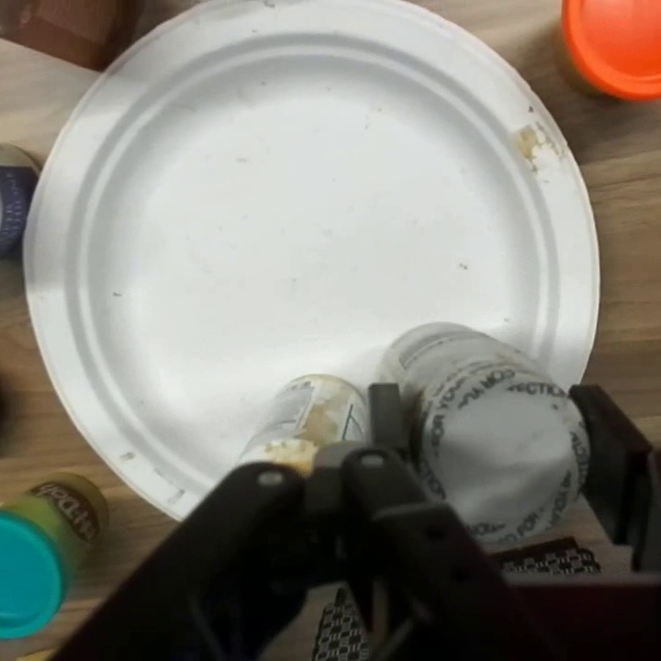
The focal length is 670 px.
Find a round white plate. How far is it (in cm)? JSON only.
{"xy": [325, 203], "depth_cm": 26.6}
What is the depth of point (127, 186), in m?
0.264
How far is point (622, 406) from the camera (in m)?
0.277
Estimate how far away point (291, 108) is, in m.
0.257
